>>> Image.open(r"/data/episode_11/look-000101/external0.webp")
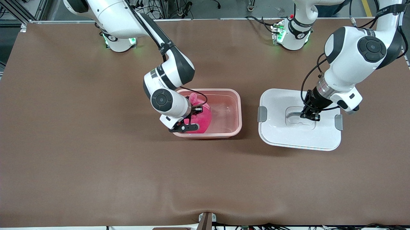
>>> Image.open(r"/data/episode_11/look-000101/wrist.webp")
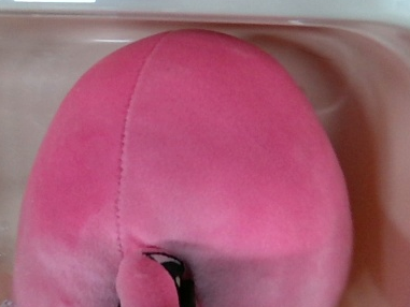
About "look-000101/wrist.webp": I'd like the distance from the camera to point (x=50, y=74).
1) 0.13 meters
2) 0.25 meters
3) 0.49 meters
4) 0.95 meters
2
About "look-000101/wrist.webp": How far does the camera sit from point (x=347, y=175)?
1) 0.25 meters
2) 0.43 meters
1
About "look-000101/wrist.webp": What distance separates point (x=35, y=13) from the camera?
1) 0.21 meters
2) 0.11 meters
2
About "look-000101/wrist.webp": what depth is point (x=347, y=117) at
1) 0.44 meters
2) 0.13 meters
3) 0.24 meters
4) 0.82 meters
3
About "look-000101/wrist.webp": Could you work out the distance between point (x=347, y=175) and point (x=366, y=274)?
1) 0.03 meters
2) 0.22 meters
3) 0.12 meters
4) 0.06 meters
4
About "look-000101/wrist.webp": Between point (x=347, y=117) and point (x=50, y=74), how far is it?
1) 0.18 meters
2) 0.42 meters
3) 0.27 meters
1
